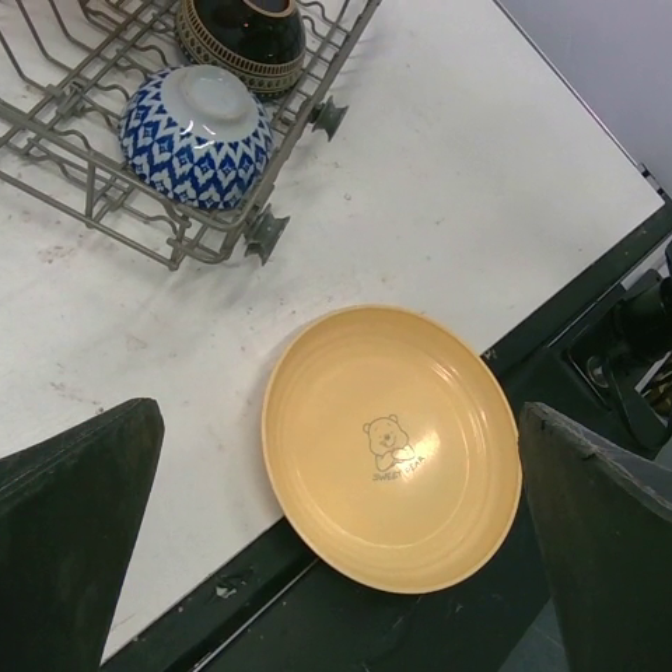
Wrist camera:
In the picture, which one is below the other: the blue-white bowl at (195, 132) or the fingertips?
the fingertips
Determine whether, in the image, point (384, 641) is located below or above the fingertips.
below
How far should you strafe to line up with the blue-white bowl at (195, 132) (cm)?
left 11 centimetres
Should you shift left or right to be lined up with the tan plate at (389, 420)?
right
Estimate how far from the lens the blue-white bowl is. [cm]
41 centimetres
